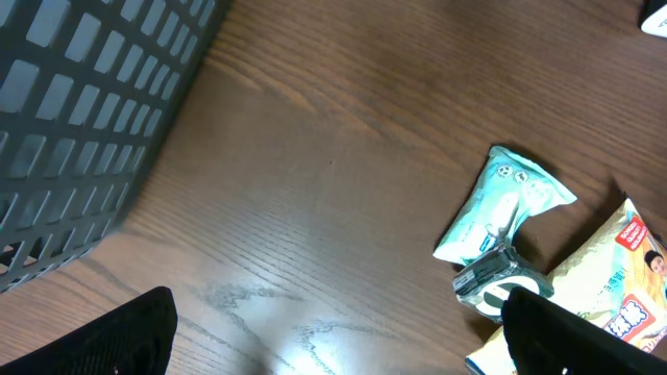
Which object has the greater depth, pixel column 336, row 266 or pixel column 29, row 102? I'd go with pixel column 336, row 266.
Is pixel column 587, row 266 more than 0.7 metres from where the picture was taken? No.
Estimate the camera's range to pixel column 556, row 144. Its depth is about 0.337 metres.
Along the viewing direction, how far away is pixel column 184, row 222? About 0.344 metres from the camera.
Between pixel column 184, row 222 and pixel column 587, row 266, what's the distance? Roughly 0.382 metres in a straight line.
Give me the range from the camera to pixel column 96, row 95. I'd estimate 0.203 metres.
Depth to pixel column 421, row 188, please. Roughly 0.340 metres.
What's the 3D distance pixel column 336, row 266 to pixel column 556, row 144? Close to 0.253 metres.
